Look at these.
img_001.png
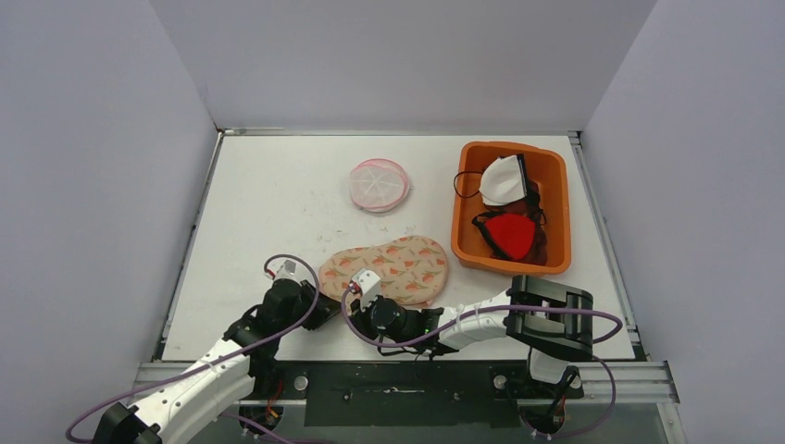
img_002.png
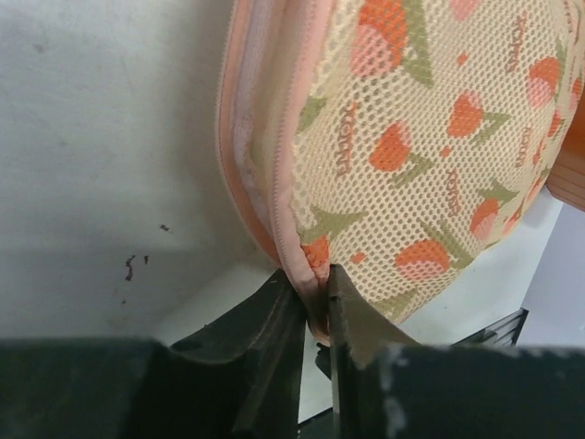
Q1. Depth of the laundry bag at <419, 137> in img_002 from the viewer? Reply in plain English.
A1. The depth of the laundry bag at <419, 137> in img_002 is 14.4 cm.

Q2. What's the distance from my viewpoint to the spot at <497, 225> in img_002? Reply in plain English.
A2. The spot at <497, 225> in img_002 has a depth from the camera of 19.9 cm.

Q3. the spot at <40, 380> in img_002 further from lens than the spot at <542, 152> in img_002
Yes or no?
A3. no

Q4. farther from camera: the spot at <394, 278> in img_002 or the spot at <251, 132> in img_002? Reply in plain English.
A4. Comparing the spot at <251, 132> in img_002 and the spot at <394, 278> in img_002, the more distant object is the spot at <394, 278> in img_002.

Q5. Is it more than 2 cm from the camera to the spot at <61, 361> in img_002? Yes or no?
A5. yes

